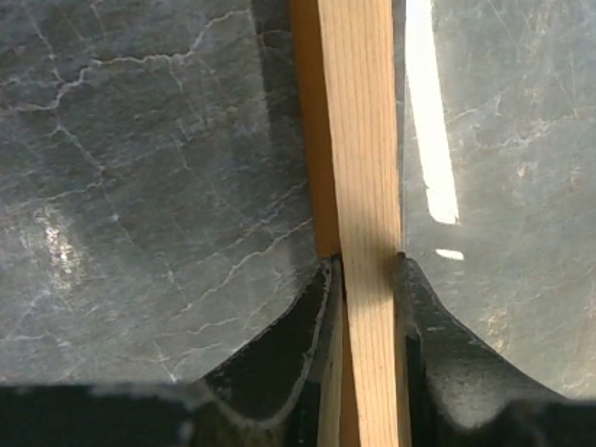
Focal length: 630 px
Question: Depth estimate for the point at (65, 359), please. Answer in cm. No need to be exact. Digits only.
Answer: 16

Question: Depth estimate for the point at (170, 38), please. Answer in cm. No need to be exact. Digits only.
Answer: 13

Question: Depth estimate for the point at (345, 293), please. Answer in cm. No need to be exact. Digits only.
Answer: 15

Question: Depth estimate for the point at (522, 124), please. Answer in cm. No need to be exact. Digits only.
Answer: 17

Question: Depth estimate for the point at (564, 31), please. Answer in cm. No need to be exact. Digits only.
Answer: 16

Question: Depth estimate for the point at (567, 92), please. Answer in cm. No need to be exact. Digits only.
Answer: 17

